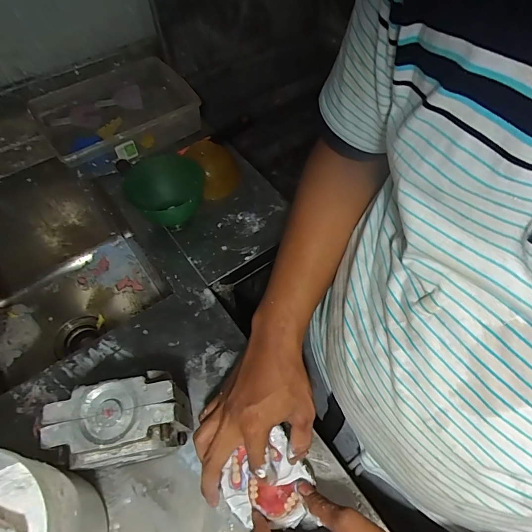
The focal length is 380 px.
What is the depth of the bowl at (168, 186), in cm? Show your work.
Edge pixels: (122, 186), (204, 186)
Real span ≈ 13.4 cm
Span in the image = 204 - 122 = 82 px
Depth = focal length · real span / span in the image = 380 · 13.4 / 82 = 62.1 cm
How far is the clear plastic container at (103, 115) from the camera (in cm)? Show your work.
Edge pixels: (50, 145), (193, 89)
Real span ≈ 29.7 cm
Span in the image = √((193 - 50)² + (145 - 89)²) = 154 px
Depth = focal length · real span / span in the image = 380 · 29.7 / 154 = 73.3 cm
